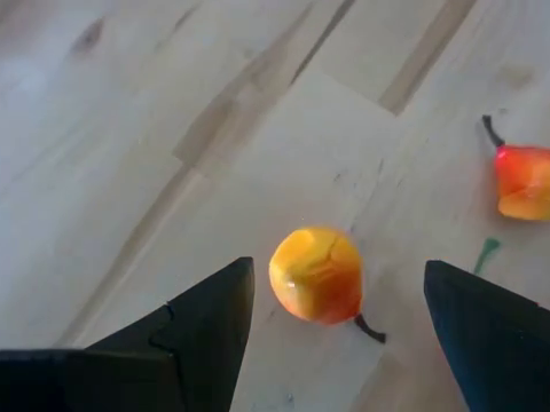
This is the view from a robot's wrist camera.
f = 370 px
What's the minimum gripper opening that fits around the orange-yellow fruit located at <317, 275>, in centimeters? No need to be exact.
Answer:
approximately 3 centimeters
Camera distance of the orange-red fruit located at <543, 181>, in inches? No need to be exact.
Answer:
approximately 5 inches
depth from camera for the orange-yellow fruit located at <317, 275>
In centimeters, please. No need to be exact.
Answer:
approximately 12 centimeters
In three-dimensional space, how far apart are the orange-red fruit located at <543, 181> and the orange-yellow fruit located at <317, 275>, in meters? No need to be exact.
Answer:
approximately 0.08 meters
